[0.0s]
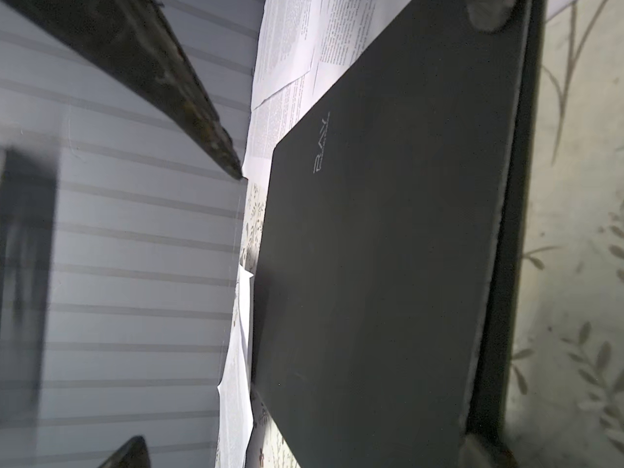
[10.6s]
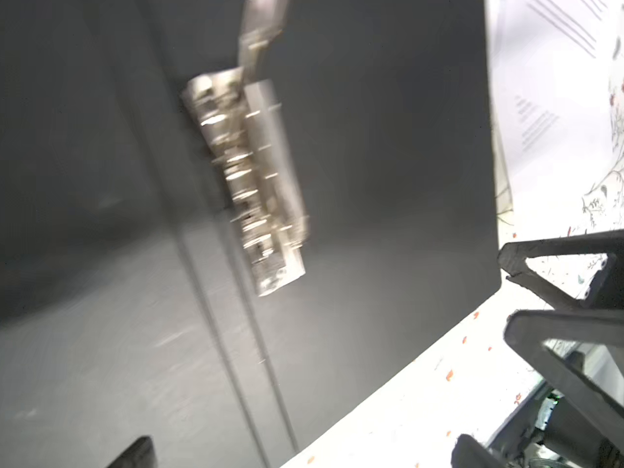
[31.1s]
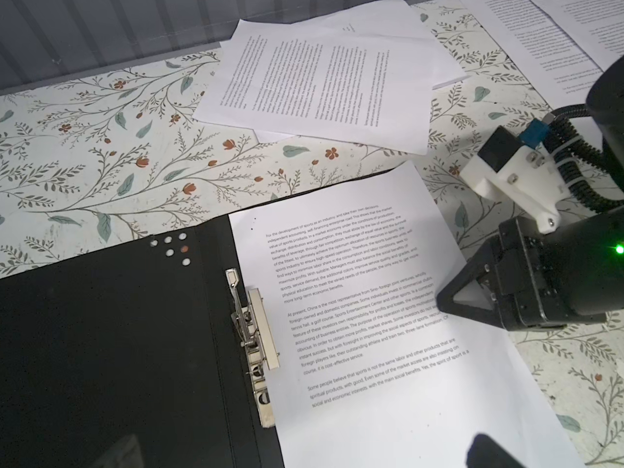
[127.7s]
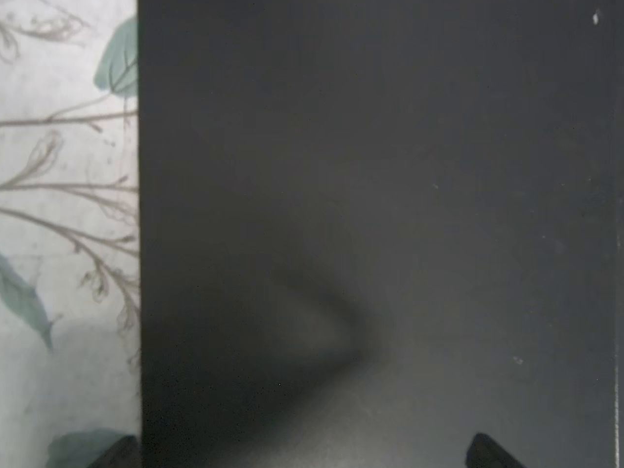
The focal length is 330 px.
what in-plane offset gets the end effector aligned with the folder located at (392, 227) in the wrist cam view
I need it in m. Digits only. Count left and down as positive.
[-0.034, -0.046]
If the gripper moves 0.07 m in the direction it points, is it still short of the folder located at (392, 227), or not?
No
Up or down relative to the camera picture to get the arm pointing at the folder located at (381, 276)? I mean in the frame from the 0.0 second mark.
up
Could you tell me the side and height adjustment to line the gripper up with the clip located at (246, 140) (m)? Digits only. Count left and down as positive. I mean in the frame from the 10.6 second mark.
[+0.025, -0.067]
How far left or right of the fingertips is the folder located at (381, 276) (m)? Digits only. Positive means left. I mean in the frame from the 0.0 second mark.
-0.038
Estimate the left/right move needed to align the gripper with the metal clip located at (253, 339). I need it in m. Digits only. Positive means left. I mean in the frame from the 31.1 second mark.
+0.040
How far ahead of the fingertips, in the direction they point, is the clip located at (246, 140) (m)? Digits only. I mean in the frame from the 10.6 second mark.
0.109
